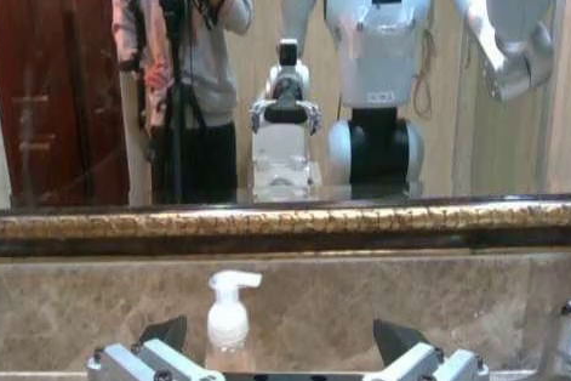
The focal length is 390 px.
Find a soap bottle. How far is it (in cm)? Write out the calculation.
Location: (229, 354)
Endpoints: (207, 320), (247, 322)
Size in the image = √((247 − 207)² + (322 − 320)²) = 40 px
Real size ≈ 3.3 cm
Depth = focal length × real size ÷ size in the image = 390 × 3.3 ÷ 40 = 32.2 cm
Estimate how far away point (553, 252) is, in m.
0.39
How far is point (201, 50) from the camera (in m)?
1.27
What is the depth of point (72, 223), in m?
0.40
